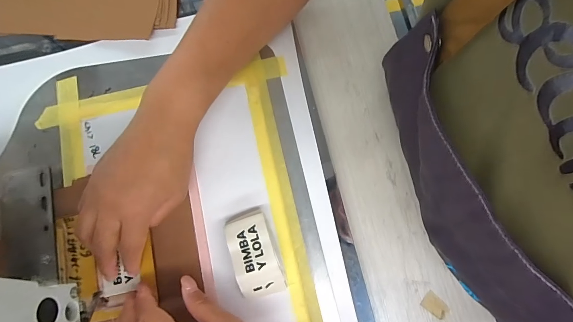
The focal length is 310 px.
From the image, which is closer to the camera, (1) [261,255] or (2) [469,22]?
(2) [469,22]

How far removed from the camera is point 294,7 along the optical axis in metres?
0.311

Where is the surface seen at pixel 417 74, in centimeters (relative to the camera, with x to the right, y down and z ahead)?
(9.9, -6.6, 23.2)

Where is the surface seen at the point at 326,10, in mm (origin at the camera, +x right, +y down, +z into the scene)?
(48, -183, 370)

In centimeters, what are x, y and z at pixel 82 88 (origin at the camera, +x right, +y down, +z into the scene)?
(-23.2, -8.2, 34.7)

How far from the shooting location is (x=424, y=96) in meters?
0.202

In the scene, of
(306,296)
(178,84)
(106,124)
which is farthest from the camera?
(106,124)

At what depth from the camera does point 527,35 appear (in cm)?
17.4

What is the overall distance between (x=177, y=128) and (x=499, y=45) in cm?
24.6

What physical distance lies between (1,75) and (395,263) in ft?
1.615

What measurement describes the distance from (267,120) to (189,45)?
0.344 ft

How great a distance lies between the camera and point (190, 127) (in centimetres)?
27.7

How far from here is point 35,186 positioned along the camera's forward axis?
12.15 inches

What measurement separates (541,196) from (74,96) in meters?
0.434

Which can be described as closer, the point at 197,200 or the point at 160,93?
the point at 160,93

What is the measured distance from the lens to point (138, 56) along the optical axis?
0.352m

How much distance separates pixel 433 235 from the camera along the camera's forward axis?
0.837 feet

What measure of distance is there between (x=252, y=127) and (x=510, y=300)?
26.1 cm

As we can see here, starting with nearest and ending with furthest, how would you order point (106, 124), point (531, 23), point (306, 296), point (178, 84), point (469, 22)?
1. point (531, 23)
2. point (469, 22)
3. point (178, 84)
4. point (306, 296)
5. point (106, 124)

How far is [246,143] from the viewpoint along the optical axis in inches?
12.96

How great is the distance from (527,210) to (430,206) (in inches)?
2.58

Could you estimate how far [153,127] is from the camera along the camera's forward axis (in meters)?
0.263

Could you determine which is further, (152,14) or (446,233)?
(152,14)
